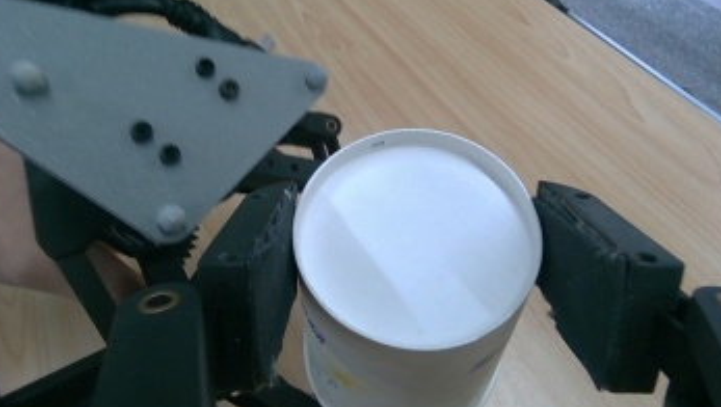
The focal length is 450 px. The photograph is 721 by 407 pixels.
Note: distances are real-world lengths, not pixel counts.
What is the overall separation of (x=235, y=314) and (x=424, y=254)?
3.7 cm

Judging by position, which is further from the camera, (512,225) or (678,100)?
(678,100)

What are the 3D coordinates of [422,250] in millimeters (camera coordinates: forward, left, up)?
(89, -12, -9)

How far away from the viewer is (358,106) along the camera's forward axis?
0.37 metres

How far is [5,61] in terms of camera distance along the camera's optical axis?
0.311 ft

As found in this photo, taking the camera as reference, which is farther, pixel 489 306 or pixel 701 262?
pixel 701 262

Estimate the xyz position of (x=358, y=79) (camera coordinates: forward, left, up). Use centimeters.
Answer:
(38.5, 0.2, 10.6)

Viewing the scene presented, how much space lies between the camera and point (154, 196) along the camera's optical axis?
0.11 meters

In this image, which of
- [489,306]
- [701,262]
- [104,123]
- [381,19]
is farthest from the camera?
[381,19]

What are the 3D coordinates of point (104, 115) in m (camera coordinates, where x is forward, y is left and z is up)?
(0.103, 0.058, 0.020)

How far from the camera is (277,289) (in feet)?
0.28

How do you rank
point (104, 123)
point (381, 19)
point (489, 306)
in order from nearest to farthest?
point (489, 306), point (104, 123), point (381, 19)

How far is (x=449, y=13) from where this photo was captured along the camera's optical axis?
0.42m

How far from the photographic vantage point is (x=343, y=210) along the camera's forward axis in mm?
94

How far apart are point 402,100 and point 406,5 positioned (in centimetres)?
12.7

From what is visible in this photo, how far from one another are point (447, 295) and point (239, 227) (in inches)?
1.57

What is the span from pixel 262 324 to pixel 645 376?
0.210 feet

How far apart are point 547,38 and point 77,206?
393 mm

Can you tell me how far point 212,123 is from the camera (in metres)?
0.11

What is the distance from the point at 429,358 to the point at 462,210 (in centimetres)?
3.1

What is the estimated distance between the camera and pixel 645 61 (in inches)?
47.15

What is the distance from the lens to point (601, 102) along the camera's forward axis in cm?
35.4

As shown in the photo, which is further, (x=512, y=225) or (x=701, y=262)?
(x=701, y=262)
